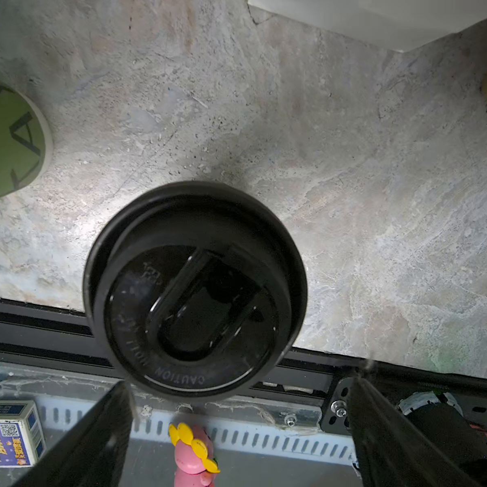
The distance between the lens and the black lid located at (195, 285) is 9.0 cm.
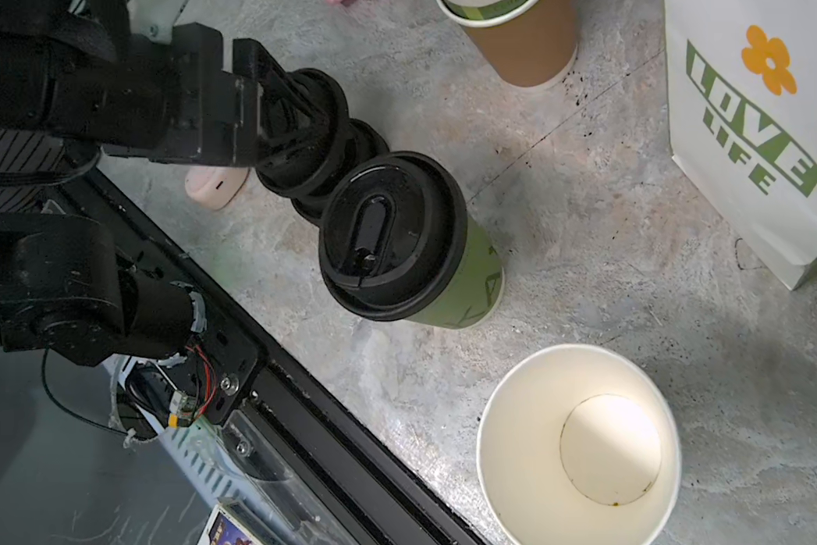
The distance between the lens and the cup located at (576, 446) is 32.9 cm.
